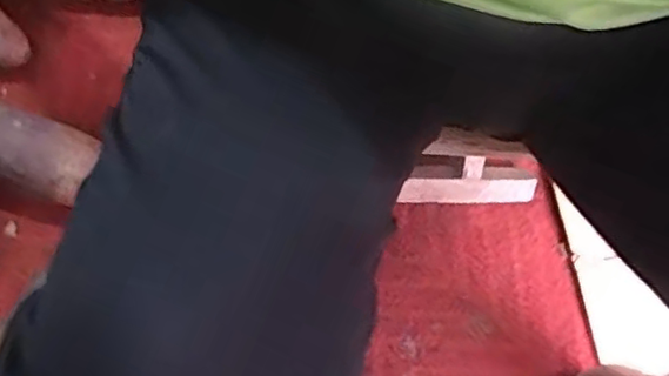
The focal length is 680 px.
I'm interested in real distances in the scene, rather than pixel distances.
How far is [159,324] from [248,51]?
0.12 m

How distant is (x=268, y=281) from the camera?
0.23m

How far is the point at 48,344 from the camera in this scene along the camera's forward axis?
21.9 cm

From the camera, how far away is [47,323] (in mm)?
222

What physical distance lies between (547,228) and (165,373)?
1.859 feet

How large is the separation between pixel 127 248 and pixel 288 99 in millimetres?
85

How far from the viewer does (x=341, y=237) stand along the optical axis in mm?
257

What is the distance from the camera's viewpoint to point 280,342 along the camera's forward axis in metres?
0.23

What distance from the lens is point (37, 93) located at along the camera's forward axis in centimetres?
66.2

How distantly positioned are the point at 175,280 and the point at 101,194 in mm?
46

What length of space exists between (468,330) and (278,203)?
1.537 ft

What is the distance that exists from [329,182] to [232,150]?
0.04 meters

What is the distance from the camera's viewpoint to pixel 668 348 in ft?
2.09

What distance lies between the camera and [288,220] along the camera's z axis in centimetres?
24.4

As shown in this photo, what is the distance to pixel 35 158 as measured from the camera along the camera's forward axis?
576 mm

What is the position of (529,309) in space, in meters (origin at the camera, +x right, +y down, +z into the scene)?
(0.182, 0.117, 0.689)

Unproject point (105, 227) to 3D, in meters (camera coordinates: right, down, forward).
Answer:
(-0.083, 0.014, 0.233)

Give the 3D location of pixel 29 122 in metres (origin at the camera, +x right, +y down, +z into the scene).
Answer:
(-0.280, -0.060, 0.585)
